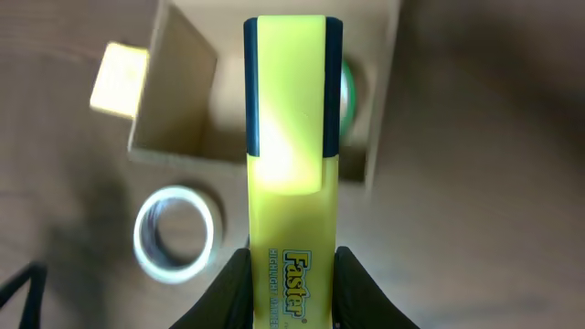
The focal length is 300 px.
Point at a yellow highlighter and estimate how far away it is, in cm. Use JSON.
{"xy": [292, 137], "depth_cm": 7.4}
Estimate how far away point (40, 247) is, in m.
0.36
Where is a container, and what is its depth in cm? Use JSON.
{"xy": [174, 100], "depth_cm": 27.8}
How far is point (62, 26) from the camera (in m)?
0.40
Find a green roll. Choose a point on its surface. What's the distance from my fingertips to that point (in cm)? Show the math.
Where the fingertips would meet: pixel (289, 272), depth ≈ 9.5 cm
Green roll: pixel (348, 87), depth ≈ 28.0 cm
Ahead = object depth − fingertip depth = 28.0 − 9.5 = 18.5 cm
Right of the fingertips ≈ 5.6 cm
Down from the fingertips ≈ -10.7 cm
Total distance = √(ahead² + right² + down²) = √(18.5² + 5.6² + (-10.7)²) = 22.1 cm
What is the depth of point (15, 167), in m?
0.38
